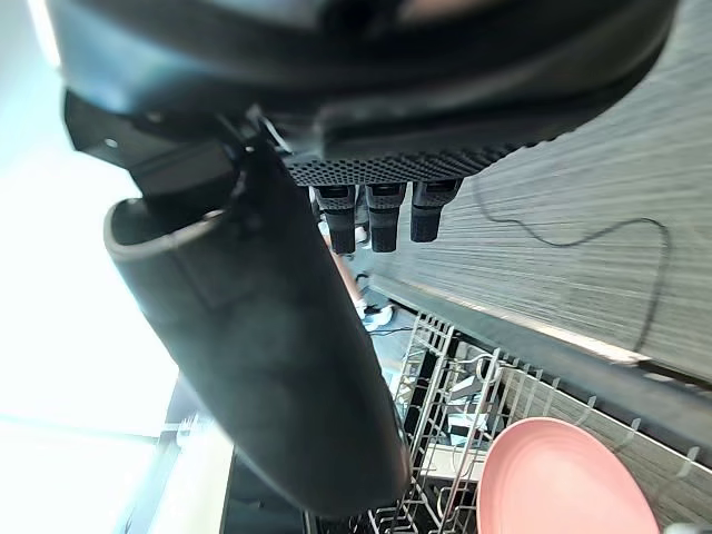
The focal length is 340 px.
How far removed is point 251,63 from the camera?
4.1 centimetres

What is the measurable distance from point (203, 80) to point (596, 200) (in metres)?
1.06

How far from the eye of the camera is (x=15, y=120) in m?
1.49

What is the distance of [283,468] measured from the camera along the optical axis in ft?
0.21

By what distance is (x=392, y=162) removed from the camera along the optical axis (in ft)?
0.24

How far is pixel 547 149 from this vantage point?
1097 millimetres

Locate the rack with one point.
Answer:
[445, 402]

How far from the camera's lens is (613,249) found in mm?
801

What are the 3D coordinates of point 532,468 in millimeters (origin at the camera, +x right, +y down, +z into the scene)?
(187, 215, 370)

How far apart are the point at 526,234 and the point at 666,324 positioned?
1.595 feet

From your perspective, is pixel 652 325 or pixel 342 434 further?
pixel 652 325

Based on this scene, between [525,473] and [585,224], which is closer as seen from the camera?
[525,473]

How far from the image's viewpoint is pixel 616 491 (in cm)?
29.0

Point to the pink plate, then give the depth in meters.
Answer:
(567, 480), 0.336 meters

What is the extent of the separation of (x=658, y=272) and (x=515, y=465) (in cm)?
58.8

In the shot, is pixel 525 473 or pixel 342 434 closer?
pixel 342 434

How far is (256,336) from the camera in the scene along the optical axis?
0.174 feet

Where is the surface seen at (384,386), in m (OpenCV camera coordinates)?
(0.005, 0.024, 0.071)
